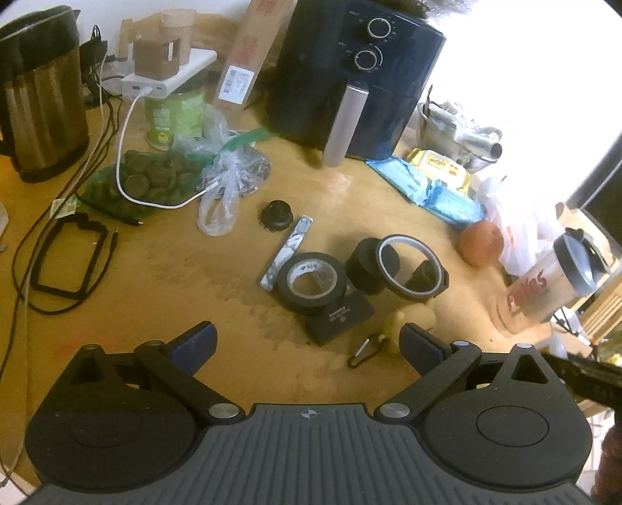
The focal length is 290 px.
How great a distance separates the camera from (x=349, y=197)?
17.30 inches

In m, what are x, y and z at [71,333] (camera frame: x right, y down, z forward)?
(-0.244, 0.076, 0.217)

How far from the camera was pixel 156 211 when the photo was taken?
0.33m

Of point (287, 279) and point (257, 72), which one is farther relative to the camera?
point (257, 72)

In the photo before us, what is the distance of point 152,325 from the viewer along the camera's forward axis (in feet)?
0.83

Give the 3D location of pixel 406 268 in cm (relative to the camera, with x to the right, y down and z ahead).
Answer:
(13.8, 1.3, 38.9)

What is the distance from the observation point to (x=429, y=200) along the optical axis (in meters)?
0.47

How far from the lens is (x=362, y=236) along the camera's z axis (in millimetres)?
400

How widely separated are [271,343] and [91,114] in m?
0.56

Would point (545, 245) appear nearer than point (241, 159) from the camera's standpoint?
No

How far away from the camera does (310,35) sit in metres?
0.33

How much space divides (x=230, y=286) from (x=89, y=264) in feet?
0.56

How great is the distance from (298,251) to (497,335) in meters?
0.33

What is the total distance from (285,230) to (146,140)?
0.29 meters

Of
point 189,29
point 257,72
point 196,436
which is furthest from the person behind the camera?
point 257,72

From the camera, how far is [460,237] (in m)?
0.43

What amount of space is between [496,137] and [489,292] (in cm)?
32.3

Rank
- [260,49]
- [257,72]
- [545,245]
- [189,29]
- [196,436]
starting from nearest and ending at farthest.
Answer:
[196,436] < [189,29] < [260,49] < [257,72] < [545,245]

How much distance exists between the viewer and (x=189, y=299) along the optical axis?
0.28m

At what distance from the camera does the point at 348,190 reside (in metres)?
0.45

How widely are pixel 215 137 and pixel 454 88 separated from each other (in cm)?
66.9

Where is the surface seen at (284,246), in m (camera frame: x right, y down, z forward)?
(-0.028, -0.015, 0.340)
